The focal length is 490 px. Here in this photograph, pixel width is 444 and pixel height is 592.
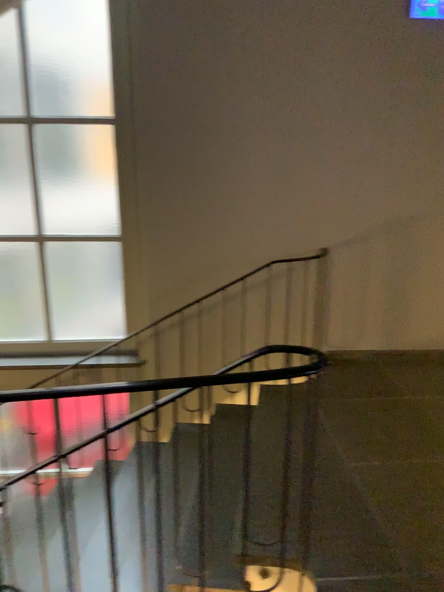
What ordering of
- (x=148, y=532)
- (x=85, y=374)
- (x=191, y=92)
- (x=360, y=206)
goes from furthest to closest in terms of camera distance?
(x=85, y=374), (x=360, y=206), (x=191, y=92), (x=148, y=532)

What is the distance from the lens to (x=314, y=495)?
2320 mm

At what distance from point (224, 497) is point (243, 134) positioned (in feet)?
7.88

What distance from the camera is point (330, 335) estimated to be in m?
3.94

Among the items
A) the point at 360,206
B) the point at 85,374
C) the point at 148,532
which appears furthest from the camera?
the point at 85,374

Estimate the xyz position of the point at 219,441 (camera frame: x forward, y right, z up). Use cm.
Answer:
(318, -1, -99)

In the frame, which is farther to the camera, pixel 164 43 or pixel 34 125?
pixel 34 125

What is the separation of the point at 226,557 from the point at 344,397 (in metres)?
1.48

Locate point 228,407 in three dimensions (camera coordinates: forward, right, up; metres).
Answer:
(3.45, 0.06, -0.83)

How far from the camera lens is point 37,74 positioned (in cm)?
356

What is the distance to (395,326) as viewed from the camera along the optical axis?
13.0 ft

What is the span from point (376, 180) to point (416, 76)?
75cm

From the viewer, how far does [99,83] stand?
3.61 m

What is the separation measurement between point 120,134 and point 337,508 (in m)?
2.90

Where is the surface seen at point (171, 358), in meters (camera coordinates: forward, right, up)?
(3.87, -0.39, -0.54)

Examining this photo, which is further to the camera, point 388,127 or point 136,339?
point 136,339

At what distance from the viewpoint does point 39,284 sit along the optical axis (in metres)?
3.94

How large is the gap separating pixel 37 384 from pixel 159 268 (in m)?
1.46

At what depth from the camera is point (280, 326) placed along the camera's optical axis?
387 centimetres

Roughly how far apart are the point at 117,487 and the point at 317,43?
10.7 ft

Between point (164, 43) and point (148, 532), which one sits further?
point (164, 43)

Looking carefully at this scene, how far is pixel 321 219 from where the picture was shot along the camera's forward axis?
370 centimetres

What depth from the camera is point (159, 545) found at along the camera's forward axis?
2.18m
